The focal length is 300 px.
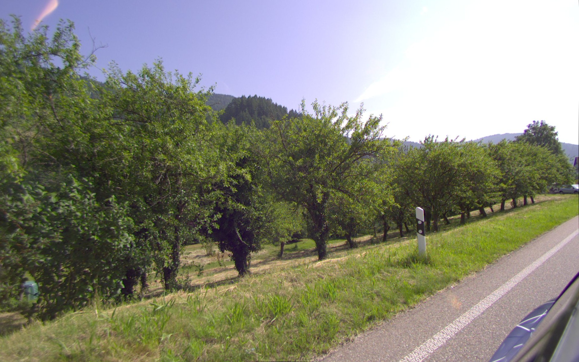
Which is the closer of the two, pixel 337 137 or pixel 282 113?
pixel 337 137

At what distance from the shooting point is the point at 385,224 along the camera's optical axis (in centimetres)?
2977

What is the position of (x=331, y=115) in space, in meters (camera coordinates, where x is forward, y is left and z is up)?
(9.83, -1.50, 1.97)

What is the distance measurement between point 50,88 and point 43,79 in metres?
0.17

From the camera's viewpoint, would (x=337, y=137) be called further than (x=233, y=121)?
No

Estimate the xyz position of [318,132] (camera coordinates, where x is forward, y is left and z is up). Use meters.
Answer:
(10.03, -1.09, 1.45)

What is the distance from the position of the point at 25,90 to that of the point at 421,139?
16.0 meters

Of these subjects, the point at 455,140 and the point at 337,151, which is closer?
the point at 337,151

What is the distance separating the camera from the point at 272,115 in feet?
31.9

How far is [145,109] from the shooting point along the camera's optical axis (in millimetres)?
8390

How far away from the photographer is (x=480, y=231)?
8.52 m

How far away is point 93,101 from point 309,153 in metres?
6.37

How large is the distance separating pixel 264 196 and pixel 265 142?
2.25 metres

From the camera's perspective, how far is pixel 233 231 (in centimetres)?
1375

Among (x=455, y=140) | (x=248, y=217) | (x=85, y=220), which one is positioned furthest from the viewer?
(x=455, y=140)

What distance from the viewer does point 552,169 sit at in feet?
88.6

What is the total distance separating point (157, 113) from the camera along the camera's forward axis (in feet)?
23.8

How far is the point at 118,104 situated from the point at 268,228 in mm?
9135

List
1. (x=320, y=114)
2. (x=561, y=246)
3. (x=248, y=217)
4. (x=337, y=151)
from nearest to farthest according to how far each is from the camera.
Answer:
(x=561, y=246), (x=337, y=151), (x=320, y=114), (x=248, y=217)

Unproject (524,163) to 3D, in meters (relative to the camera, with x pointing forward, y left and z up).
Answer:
(23.06, -18.41, 1.01)

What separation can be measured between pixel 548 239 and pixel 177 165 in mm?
9890

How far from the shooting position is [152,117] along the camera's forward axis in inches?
290

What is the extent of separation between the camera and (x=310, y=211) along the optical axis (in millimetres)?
10199
